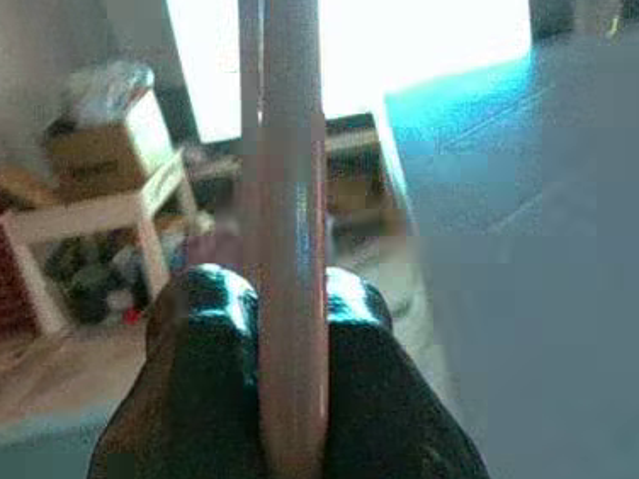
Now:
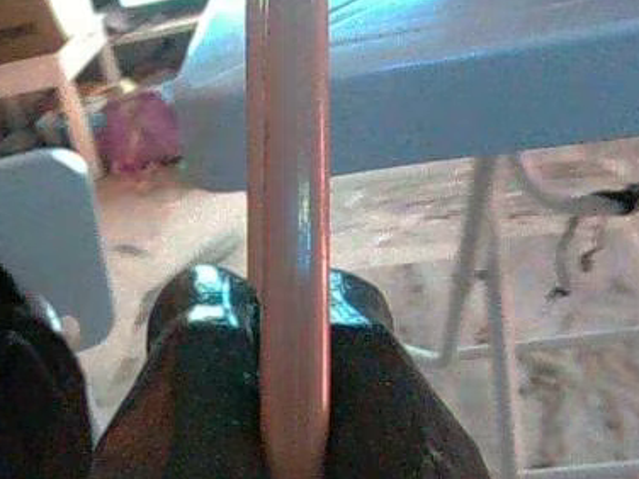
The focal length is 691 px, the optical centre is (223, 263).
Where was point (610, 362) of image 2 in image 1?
out of view
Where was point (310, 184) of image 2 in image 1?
moved
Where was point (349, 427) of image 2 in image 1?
on the gripper
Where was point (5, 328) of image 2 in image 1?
out of view
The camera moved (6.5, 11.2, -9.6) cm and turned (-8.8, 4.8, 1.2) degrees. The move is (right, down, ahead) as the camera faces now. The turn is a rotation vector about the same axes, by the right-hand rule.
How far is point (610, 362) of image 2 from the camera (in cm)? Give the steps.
Same point in image 1: out of view, so can't triangulate
Depth by eye ≈ 104.4 cm
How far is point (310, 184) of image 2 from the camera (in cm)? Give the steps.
Same point in image 1: it moved, so can't triangulate
Depth by eye ≈ 6.7 cm
